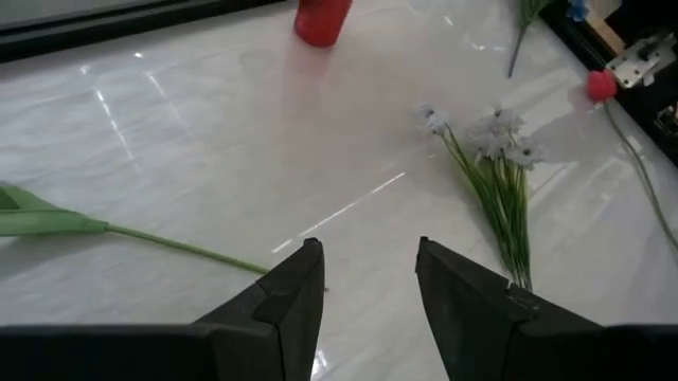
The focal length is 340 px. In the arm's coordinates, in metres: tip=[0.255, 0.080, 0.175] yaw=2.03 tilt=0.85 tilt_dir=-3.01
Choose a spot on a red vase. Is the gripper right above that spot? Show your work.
Red vase: at (319, 35)
Going straight down, the gripper lands at: (274, 314)
Error right in the picture ≈ 0.019 m
Error up in the picture ≈ 0.287 m
Picture right, in the arm's axes = (cos(yaw), sin(yaw)) = (cos(2.03), sin(2.03)) = (-0.443, 0.896)
Picture up, in the arm's axes = (-sin(yaw), cos(yaw)) = (-0.896, -0.443)
Move = error right × picture right + error up × picture up = 0.019 × (-0.443, 0.896) + 0.287 × (-0.896, -0.443) = (-0.266, -0.110) m
Goal = tip + move = (0.255, 0.080) + (-0.266, -0.110) = (-0.011, -0.030) m
Length of the move = √((-0.266)² + (-0.110)²) = 0.288 m
Lined up (within 0.02 m)? 0.288 ≥ 0.02, so no
